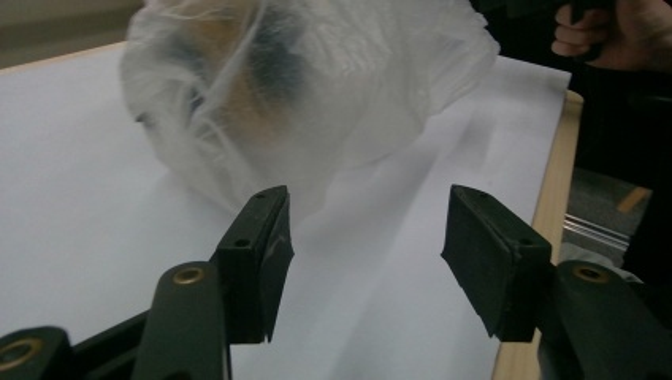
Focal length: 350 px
Input: Looking at this photo, what's the depth of the spot at [95, 127] (meters)? Reply in plain English.
Output: The spot at [95, 127] sits 0.297 m from the camera.
Input: depth of the spot at [572, 40]
[meters] Reply in plain English.
Output: The distance between the camera and the spot at [572, 40] comes out to 0.383 m.
Input: Range to the spot at [37, 29] (meters)? Reply in plain English.
Output: Seen from the camera, the spot at [37, 29] lies at a depth of 1.281 m.
Input: Would you say the spot at [270, 309] or the spot at [244, 43] is farther from the camera? Reply in plain English.
Output: As for the spot at [270, 309] and the spot at [244, 43], the farther away is the spot at [244, 43].
Input: I need to know: is the spot at [243, 307] nearer the camera than the spot at [368, 56] is? Yes or no?
Output: yes
